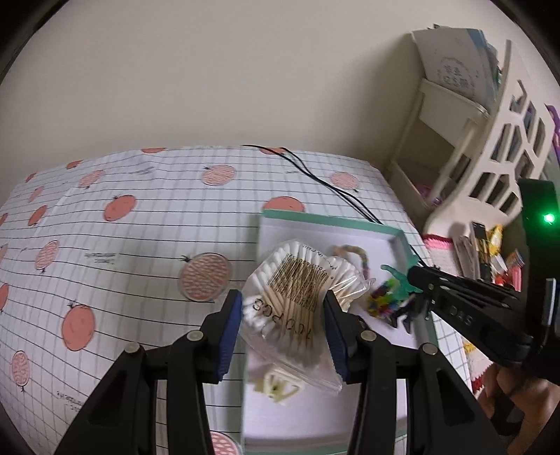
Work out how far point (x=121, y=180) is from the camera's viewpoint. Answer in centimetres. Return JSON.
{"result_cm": 34.0}

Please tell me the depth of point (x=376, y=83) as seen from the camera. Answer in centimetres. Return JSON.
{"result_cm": 37.4}

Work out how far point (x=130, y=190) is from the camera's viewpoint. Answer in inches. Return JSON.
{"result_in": 12.8}

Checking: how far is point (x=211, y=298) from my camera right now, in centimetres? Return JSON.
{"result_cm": 23.0}

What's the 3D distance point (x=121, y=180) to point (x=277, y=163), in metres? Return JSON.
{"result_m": 0.329}

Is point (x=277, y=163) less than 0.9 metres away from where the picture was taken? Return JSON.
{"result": true}

